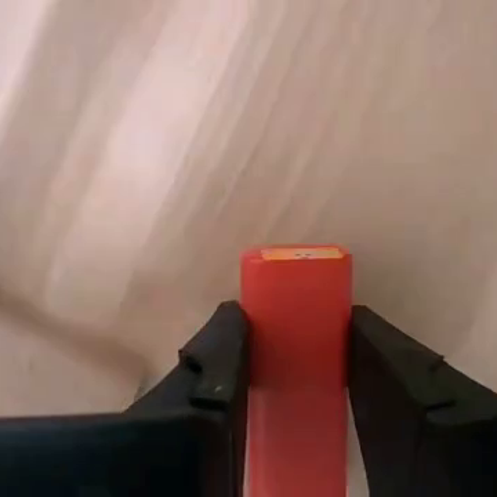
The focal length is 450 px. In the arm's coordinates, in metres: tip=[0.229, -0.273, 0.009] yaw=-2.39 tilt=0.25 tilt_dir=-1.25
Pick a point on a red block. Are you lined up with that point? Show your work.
Red block: at (294, 298)
Where the gripper would land: (295, 331)
Error right in the picture ≈ -0.003 m
Error up in the picture ≈ 0.011 m
Picture right, in the arm's axes = (cos(yaw), sin(yaw)) = (cos(-2.39), sin(-2.39)) = (-0.731, -0.683)
Picture up, in the arm's axes = (-sin(yaw), cos(yaw)) = (0.683, -0.731)
Move = error right · picture right + error up · picture up = -0.003 · (-0.731, -0.683) + 0.011 · (0.683, -0.731) = (0.010, -0.006) m
Target = tip + move = (0.229, -0.273) + (0.010, -0.006) = (0.239, -0.279) m
Length of the move = √(0.010² + (-0.006)²) = 0.012 m
Lined up (within 0.02 m)? 0.012 < 0.02, so yes
